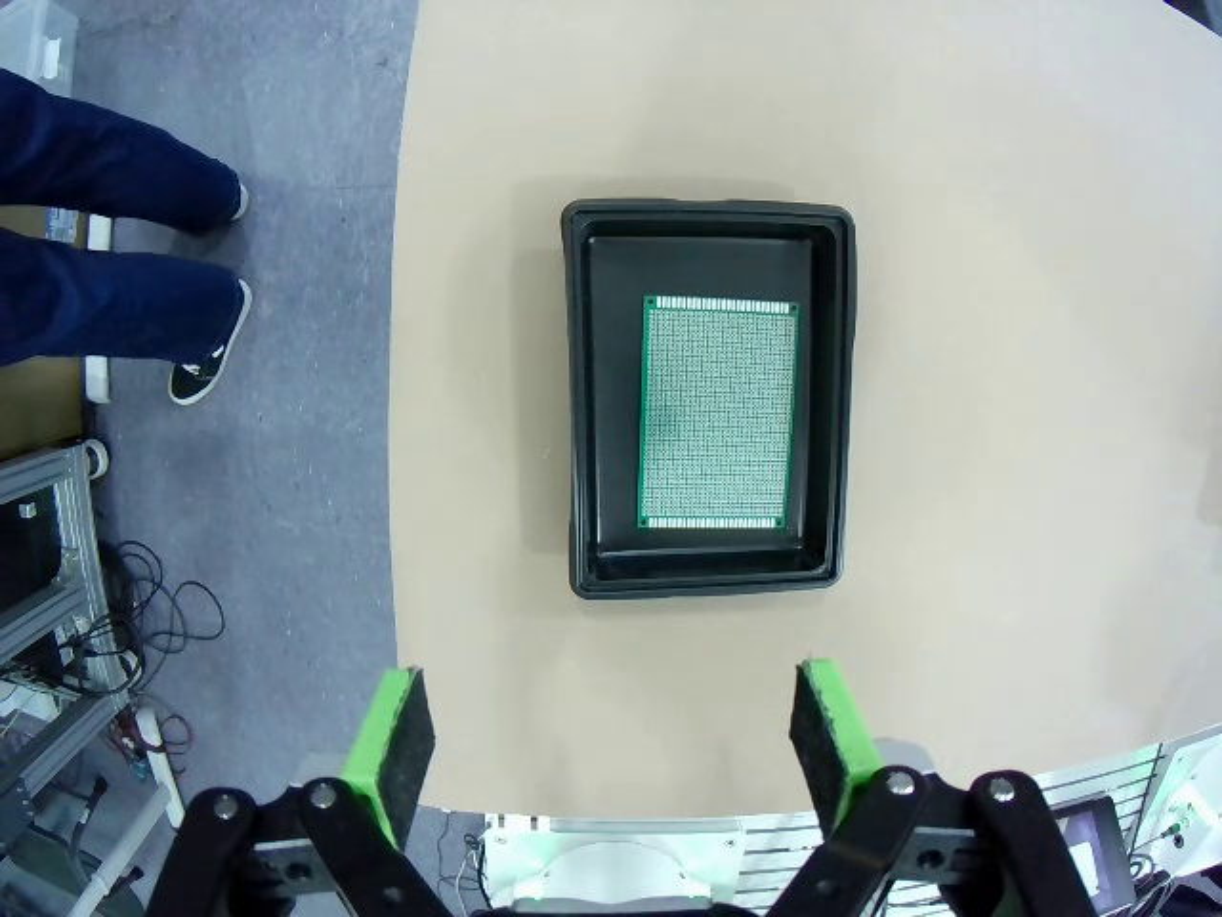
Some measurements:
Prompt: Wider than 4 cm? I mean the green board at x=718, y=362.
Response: yes

